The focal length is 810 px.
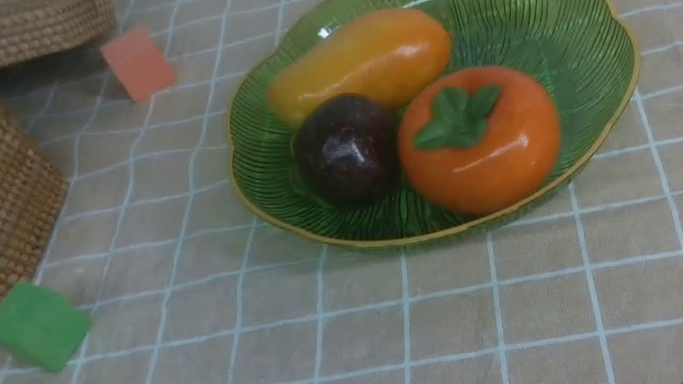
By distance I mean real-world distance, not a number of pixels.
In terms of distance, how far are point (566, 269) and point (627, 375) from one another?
0.223 feet

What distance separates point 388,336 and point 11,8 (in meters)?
0.471

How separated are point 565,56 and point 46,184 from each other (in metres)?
0.351

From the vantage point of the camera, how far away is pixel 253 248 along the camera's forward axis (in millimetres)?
487

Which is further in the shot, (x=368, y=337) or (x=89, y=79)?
(x=89, y=79)

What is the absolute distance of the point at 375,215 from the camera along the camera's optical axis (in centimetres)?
46.7

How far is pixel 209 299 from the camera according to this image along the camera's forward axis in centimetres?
47.2

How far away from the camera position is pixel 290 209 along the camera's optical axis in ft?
1.575

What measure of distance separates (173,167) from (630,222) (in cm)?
31.0

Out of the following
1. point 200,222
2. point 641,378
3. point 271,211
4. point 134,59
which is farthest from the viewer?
point 134,59

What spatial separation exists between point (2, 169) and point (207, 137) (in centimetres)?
13.0

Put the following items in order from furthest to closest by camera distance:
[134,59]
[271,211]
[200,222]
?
[134,59]
[200,222]
[271,211]

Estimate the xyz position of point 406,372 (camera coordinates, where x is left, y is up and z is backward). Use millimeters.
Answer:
(-32, -89, -393)

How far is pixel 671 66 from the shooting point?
0.476 metres

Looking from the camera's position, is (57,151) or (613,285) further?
(57,151)

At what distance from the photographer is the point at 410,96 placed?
0.496 m

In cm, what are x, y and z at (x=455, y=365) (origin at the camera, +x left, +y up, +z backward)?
(-5.5, -8.5, -38.7)

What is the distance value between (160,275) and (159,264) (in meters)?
0.011

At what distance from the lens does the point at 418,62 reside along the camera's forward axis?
19.28 inches

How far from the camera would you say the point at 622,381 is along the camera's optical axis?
351 millimetres

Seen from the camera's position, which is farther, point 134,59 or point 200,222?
point 134,59

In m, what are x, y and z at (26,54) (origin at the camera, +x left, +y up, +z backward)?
(0.220, 0.095, -0.599)

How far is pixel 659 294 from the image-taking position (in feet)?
1.229
